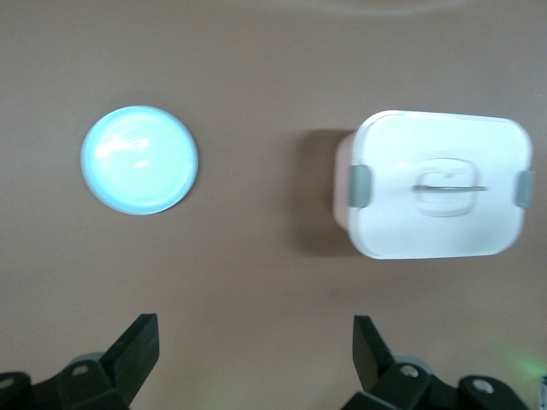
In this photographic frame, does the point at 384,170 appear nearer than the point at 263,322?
Yes

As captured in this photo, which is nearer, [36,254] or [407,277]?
[36,254]

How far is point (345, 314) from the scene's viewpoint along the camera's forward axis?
2.334 feet

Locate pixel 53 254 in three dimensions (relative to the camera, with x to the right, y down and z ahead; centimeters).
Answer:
(-39.1, 8.1, 57.7)

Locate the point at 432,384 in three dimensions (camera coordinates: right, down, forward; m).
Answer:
(0.048, 0.054, 0.101)

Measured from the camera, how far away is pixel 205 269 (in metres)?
0.635

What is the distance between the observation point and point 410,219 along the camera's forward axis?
54.0cm

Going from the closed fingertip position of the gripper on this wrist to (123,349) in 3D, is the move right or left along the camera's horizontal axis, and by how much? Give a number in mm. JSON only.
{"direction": "left", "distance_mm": 44}

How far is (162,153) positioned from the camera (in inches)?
23.08

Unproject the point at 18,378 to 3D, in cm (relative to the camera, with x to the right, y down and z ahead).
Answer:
(-7.7, 5.1, 9.9)

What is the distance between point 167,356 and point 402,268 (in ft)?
1.702

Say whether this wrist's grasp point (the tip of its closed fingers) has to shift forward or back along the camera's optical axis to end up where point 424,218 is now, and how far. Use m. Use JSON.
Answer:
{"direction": "forward", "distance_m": 0.382}

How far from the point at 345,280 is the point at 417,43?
50.7 centimetres

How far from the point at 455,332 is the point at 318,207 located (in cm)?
46.5

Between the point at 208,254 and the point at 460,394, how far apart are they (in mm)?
567

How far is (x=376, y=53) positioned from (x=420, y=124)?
0.717 feet

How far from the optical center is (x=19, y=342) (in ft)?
1.918

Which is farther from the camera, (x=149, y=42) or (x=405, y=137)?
(x=149, y=42)

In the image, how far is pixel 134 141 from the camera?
573 mm

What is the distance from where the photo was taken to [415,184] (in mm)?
533

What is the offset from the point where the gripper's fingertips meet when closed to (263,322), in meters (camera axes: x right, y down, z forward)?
(-0.015, 0.170, 0.510)

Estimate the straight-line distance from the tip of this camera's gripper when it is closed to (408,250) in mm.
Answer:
449

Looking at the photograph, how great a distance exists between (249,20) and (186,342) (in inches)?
24.32

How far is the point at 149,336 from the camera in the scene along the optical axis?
5.57 inches

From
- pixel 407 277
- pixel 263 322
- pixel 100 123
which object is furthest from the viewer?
pixel 407 277

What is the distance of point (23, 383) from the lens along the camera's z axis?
0.098 metres

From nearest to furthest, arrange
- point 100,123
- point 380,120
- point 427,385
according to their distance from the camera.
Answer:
point 427,385 → point 380,120 → point 100,123
